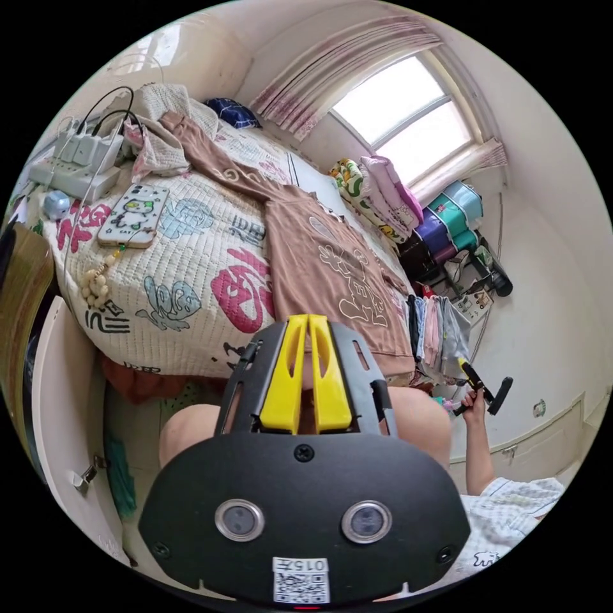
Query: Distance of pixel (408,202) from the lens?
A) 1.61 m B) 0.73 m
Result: A
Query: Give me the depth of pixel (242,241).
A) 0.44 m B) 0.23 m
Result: A
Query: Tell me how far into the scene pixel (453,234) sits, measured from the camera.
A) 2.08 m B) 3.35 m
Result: A
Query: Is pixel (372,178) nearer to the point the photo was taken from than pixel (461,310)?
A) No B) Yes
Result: B
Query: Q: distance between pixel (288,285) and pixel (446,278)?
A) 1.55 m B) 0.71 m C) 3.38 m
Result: C
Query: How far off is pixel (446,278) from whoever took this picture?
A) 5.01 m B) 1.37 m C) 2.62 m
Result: C
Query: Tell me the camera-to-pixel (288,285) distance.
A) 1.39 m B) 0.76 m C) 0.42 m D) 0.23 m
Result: C
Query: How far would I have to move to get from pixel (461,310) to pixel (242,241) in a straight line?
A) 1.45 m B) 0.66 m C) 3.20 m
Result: C
